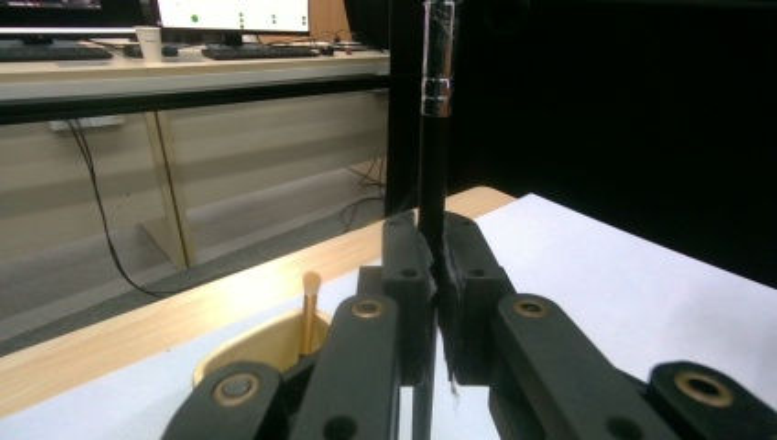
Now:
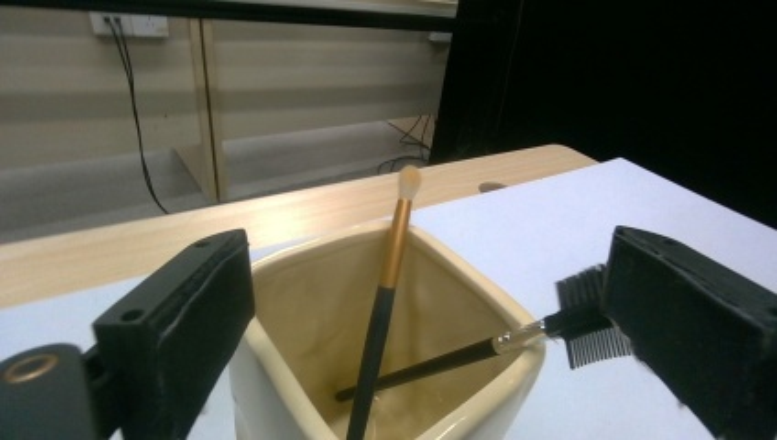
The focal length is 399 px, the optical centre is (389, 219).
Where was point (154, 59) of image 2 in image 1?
[112, 145]
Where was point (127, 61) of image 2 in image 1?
[85, 150]
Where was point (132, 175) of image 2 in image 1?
[99, 254]
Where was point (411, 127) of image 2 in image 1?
[368, 169]
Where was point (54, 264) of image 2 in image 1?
[51, 366]
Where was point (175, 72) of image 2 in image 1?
[133, 153]
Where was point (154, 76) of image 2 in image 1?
[113, 159]
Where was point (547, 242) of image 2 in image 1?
hidden
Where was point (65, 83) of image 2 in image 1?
[25, 179]
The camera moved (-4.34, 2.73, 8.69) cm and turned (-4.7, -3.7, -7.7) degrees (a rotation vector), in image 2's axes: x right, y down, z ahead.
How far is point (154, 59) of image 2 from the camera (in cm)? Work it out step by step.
In image 1: (112, 145)
Lens distortion: small
Without the rotation = (112, 145) rotated by (4.7, 3.7, 7.7) degrees = (157, 80)
Disparity in y = 80 - 59 = 21 px
Pixels from centre = 80 - 219 = -139 px
Depth = (focal length × move down - pixels from centre × move ahead) / disparity = (399 × 2.73 - (-139) × 8.69) / 21 = (1089.27 - (-1207.91)) / 21 = 2297.18 / 21 = 109.4 cm
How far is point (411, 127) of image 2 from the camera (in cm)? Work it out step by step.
In image 1: (368, 169)
Lens distortion: small
Without the rotation = (368, 169) rotated by (4.7, 3.7, 7.7) degrees = (403, 135)
Disparity in x = 403 - 411 = -8 px, too small to triangulate
Estimated depth ≈ 201.1 cm
